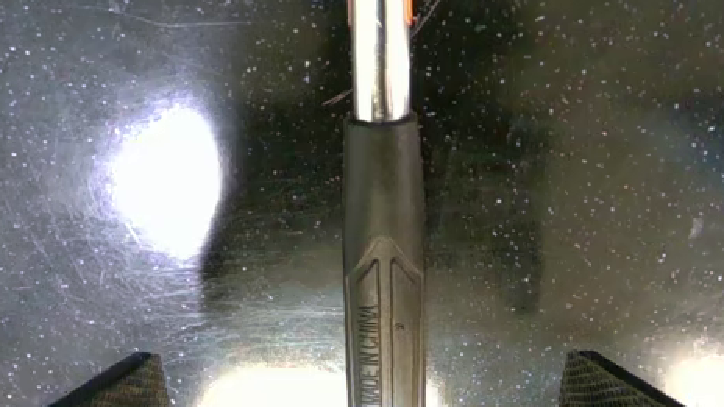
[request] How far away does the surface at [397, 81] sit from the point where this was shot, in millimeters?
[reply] 86 mm
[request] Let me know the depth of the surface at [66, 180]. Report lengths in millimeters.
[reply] 103 mm
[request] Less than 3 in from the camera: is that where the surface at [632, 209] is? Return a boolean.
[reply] false
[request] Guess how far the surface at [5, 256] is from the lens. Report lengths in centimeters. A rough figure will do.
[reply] 11 cm
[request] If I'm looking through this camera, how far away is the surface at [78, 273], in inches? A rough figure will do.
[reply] 4 in
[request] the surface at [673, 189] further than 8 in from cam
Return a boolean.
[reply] false
